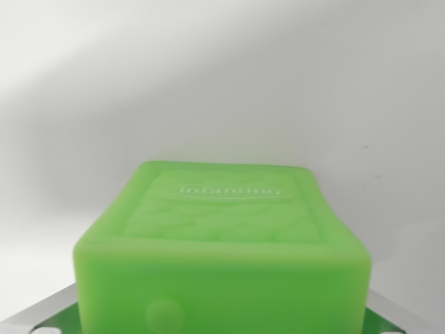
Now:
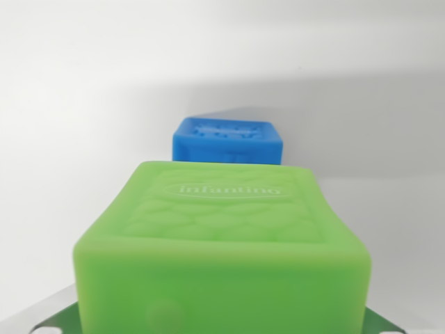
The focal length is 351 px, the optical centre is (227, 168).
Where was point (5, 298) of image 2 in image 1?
out of view
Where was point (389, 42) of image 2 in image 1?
out of view
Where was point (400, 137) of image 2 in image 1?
out of view
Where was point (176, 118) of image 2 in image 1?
out of view
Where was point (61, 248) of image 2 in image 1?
out of view
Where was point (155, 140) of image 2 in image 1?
out of view
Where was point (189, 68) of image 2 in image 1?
out of view
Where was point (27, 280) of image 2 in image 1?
out of view
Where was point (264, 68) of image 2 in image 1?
out of view
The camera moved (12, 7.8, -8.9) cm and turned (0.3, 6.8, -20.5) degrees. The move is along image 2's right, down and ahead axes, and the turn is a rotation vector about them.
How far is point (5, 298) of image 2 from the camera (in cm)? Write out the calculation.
Same point in image 1: out of view, so can't triangulate
Depth by eye: about 25.3 cm
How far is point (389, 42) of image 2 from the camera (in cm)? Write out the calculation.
Same point in image 1: out of view, so can't triangulate
Depth by eye: about 20.5 cm
